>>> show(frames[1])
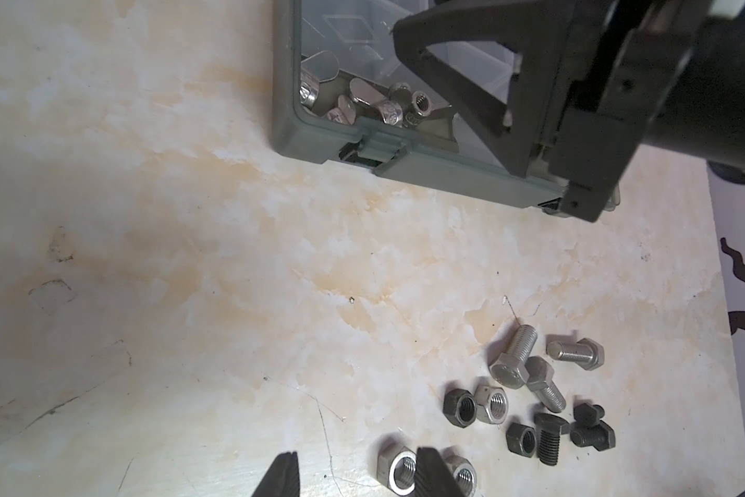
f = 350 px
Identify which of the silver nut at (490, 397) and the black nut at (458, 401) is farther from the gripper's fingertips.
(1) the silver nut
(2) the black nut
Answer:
(1)
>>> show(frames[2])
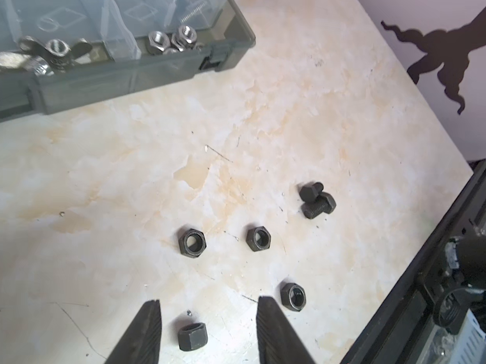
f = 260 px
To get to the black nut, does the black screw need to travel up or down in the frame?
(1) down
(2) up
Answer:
(1)
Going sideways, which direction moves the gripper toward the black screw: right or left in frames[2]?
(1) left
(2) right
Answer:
(2)
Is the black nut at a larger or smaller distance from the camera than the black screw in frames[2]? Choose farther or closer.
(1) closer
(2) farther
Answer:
(1)
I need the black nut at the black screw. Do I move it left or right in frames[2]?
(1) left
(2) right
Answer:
(2)
